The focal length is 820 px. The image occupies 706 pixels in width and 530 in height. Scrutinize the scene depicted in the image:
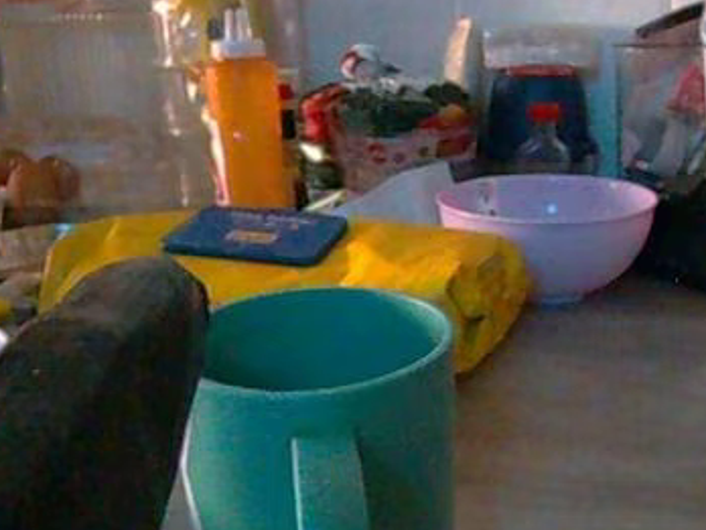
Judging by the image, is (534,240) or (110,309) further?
(534,240)

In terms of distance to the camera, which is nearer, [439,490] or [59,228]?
[439,490]

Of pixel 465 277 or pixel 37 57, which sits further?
pixel 37 57

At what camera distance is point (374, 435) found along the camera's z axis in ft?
0.684

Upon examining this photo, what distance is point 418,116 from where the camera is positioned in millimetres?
582

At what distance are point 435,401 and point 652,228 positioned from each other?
336mm

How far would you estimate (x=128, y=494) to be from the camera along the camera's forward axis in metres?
0.074

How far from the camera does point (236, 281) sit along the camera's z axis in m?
0.414

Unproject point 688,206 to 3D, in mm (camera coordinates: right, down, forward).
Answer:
(212, -38, 502)

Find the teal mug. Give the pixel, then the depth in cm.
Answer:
[323, 461], 19.8 cm

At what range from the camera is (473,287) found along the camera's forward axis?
38.7 centimetres

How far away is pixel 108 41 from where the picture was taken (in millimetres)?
792

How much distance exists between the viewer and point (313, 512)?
0.192 metres

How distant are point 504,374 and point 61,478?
0.339 meters

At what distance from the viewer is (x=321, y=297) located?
0.923 feet

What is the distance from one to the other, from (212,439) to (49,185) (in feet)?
2.022

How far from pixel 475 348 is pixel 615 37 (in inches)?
13.48

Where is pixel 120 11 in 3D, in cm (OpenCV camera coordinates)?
(-21.1, -23.3, 77.8)
